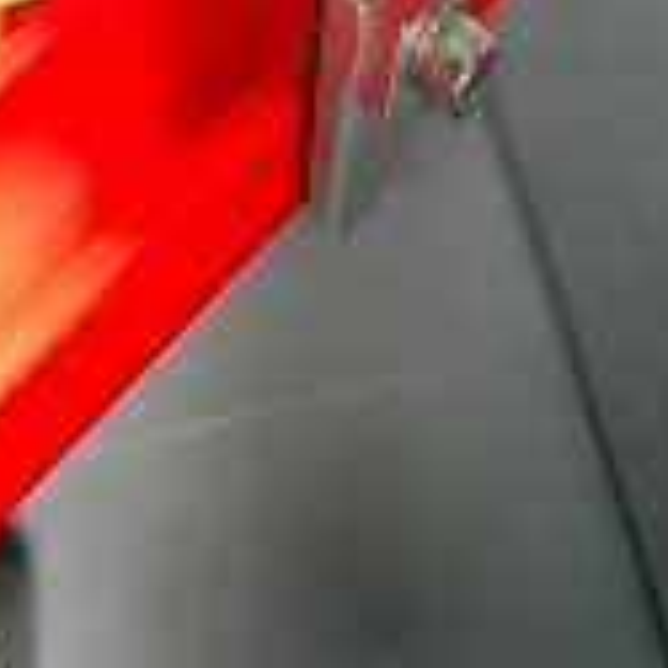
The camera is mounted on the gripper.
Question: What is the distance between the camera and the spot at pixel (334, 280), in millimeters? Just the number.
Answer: 341

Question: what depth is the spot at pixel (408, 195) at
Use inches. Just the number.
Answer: 14.2

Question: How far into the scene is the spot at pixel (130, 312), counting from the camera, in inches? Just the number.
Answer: 4.9

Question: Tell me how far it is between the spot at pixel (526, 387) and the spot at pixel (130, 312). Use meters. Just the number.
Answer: 0.230

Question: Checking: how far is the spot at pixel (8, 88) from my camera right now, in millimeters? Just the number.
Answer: 117

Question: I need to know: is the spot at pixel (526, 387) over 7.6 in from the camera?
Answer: Yes.

